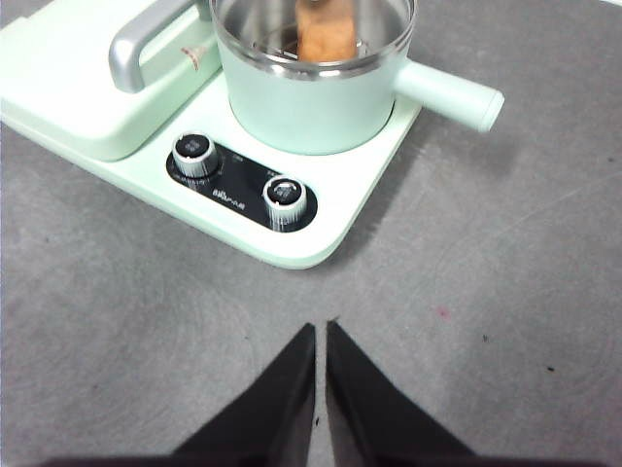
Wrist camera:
> Give the depth of the surface at (300, 289) relative to the camera.
roughly 37.2 cm
> Tell me how far into the scene the steamer at (311, 107) sits, measured from the camera.
roughly 32.8 cm
> How far off is the surface at (354, 346) from whoever took this picture?
roughly 10.6 cm
> Camera-to-orange-brown potato at (325, 33) range?
roughly 33.6 cm
> So how far is the surface at (447, 38) from the orange-brown potato at (325, 33)?
roughly 27.7 cm
